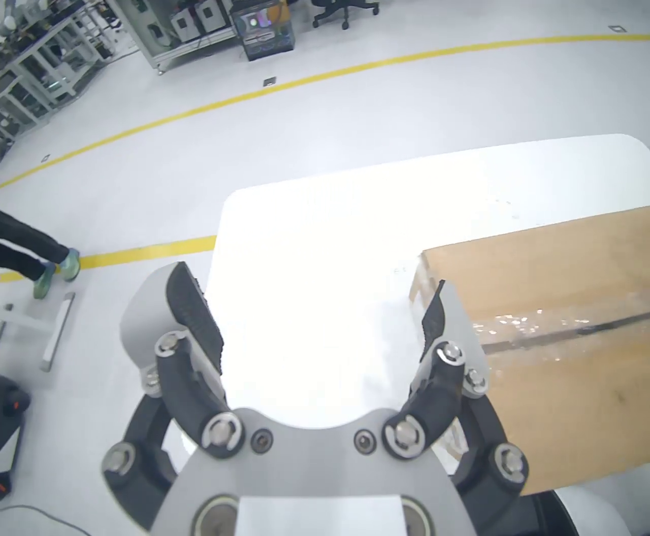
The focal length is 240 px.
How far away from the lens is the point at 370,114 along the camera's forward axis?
1559mm

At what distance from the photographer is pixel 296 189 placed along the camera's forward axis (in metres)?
0.59

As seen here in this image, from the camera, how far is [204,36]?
2.36 meters

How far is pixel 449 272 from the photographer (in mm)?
269

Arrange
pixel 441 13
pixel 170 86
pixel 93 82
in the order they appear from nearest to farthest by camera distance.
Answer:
pixel 441 13 → pixel 170 86 → pixel 93 82

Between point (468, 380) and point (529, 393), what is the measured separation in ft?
0.67

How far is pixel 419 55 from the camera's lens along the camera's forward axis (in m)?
1.72

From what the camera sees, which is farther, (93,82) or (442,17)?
(93,82)

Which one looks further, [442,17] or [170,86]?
[170,86]

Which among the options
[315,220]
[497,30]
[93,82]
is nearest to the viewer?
[315,220]

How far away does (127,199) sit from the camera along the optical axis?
1761 mm

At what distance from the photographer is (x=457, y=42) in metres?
1.70

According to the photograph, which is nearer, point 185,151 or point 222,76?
point 185,151

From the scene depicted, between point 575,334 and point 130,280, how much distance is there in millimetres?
1813

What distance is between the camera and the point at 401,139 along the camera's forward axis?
1414mm

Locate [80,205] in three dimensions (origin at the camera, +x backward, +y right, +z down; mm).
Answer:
(-1878, -1939, -538)

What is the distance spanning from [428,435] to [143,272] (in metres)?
1.72

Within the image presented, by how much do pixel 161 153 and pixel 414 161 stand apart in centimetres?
214.3

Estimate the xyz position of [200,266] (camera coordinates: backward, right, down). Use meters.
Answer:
(-1.338, -0.645, -0.024)

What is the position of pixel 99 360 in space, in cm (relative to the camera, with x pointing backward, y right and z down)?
(-122.2, -115.7, 48.0)

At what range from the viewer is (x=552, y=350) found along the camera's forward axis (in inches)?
8.53

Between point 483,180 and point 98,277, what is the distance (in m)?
2.02

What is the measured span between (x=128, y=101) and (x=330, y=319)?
11.745 ft
